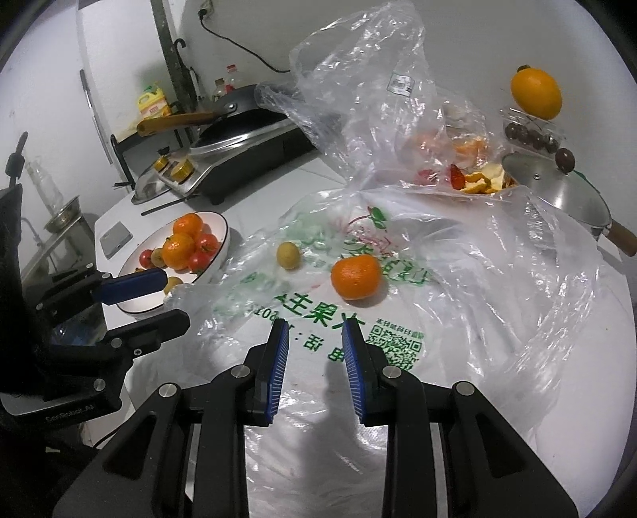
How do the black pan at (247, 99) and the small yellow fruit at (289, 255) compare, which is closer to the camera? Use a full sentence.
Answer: For the black pan at (247, 99) versus the small yellow fruit at (289, 255), closer to the camera is the small yellow fruit.
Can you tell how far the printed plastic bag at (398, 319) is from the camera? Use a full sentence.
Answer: The z-distance from the camera to the printed plastic bag at (398, 319) is 184 millimetres.
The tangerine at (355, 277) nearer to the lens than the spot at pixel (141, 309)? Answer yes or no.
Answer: yes
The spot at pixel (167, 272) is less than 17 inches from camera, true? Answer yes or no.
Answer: yes
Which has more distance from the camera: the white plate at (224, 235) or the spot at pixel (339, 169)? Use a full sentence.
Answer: Of the spot at pixel (339, 169) and the white plate at (224, 235), the more distant from the viewpoint is the spot at pixel (339, 169).
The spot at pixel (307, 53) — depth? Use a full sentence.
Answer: From the lens, the spot at pixel (307, 53) is about 224 millimetres away.
